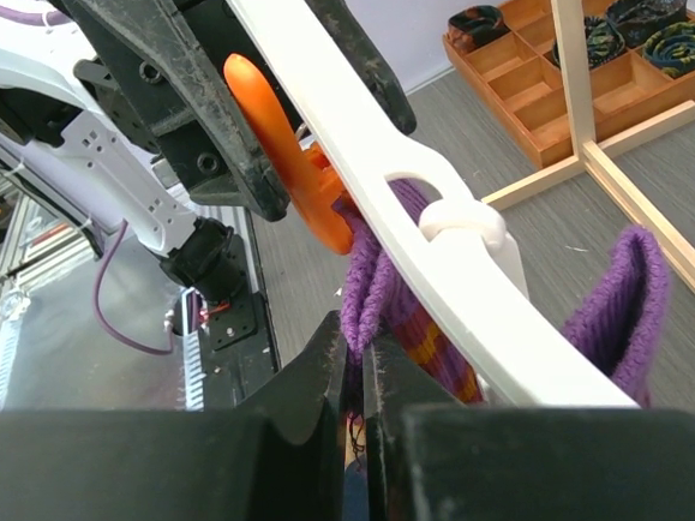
i need the depth for the spot at pixel (23, 367)
In cm, please. Answer in JSON.
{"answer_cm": 87.6}
I need to know if the spot at pixel (688, 156) is closer than 100 cm to the camera. Answer in JSON.
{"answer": true}
Which is nearer to us in this shot, the spot at pixel (382, 22) or the spot at pixel (120, 207)? Answer in JSON.
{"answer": "spot at pixel (120, 207)"}
Would you say the spot at pixel (276, 363) sits under 90 cm away from the camera? Answer in JSON.
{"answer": true}
The spot at pixel (305, 99) and the spot at pixel (40, 333): how much farther off is the second one (cm)? Answer in JSON.
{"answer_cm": 83.1}
So how far is the spot at pixel (276, 363) from the spot at pixel (305, 99) (cm)? Answer in JSON.
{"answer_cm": 60.1}
